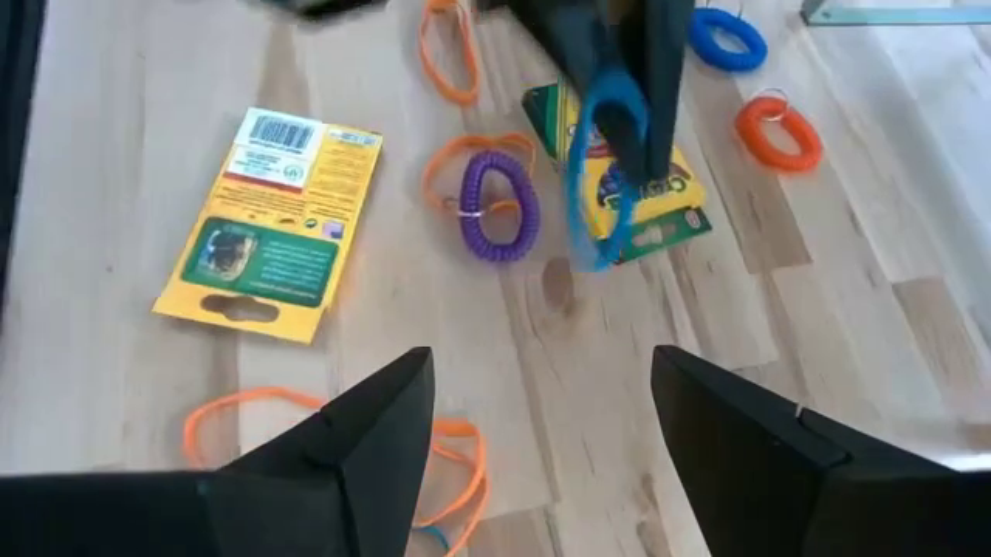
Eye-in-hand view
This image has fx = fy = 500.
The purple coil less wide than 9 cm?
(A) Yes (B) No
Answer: (A)
